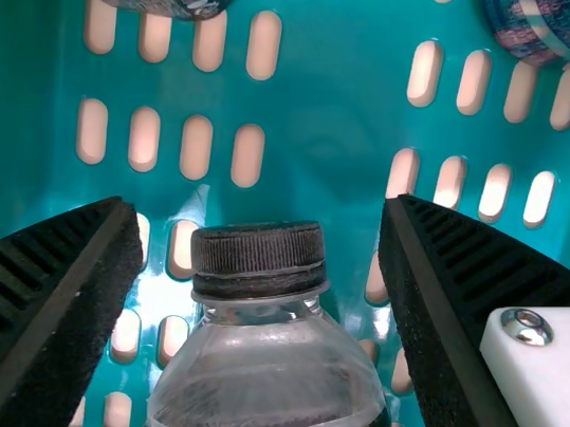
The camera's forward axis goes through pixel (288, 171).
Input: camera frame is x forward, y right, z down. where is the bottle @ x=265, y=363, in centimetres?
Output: (10.1, -0.6, 4.7)
